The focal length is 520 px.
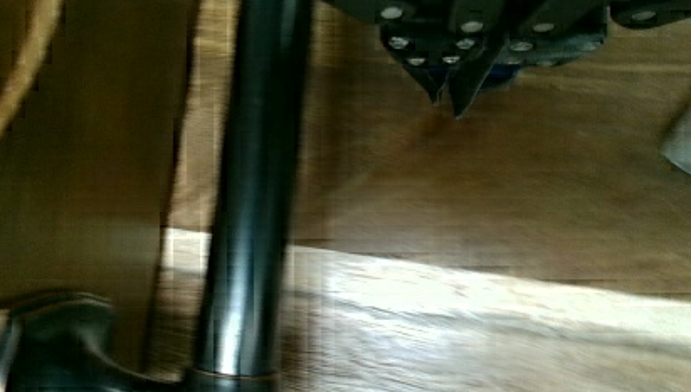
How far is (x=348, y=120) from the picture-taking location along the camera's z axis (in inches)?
8.17

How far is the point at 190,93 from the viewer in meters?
0.214

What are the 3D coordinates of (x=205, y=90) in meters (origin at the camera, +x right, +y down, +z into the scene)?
(-0.057, -0.044, 0.213)

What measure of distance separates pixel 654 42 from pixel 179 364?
221 millimetres

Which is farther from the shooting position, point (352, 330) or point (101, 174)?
point (352, 330)

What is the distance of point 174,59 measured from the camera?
0.655ft

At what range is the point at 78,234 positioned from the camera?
15.1 cm

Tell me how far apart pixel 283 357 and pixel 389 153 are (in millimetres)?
88

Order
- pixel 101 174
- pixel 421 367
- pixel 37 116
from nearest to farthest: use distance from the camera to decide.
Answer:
pixel 37 116
pixel 101 174
pixel 421 367

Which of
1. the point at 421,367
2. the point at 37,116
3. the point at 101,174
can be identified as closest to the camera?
the point at 37,116

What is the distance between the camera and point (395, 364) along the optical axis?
0.632ft

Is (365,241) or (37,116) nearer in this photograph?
(37,116)

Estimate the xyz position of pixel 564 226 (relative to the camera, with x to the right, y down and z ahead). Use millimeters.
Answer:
(82, 11, 194)

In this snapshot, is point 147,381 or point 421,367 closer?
point 147,381

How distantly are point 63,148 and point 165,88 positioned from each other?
0.062 meters

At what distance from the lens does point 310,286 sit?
0.654 feet

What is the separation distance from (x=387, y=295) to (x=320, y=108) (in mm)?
79

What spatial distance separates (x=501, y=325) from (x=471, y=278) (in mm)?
20

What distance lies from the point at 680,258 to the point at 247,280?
0.156 meters

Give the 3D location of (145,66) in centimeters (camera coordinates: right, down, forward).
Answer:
(-6.9, -4.5, 18.0)

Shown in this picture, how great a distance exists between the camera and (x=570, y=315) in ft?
0.621

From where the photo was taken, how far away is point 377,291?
0.197 meters

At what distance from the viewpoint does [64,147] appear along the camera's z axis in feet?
0.466
